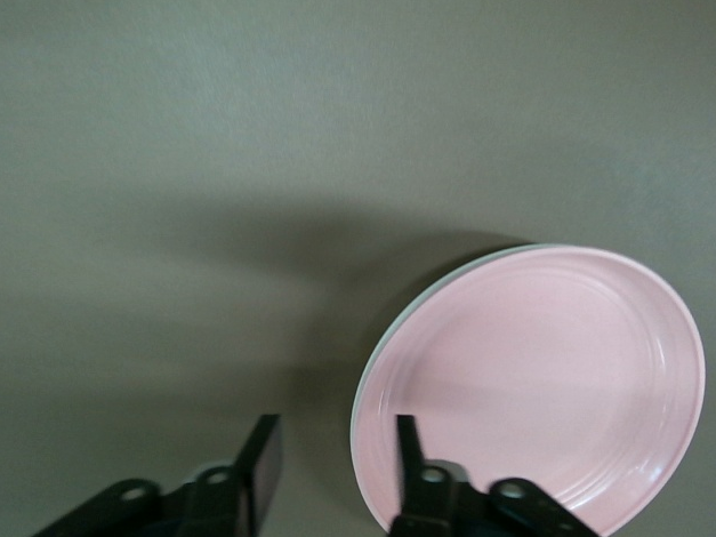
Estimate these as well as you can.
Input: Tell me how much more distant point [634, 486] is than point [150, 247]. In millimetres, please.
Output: 49 millimetres
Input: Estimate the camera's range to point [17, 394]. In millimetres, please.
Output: 220 millimetres
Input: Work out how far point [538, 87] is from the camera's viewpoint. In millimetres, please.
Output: 218 millimetres
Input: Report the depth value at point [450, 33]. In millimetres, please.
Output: 207 millimetres
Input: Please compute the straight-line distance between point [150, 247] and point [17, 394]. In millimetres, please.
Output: 101 millimetres
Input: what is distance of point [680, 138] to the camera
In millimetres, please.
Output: 235 millimetres
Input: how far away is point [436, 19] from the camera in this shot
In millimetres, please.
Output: 205 millimetres
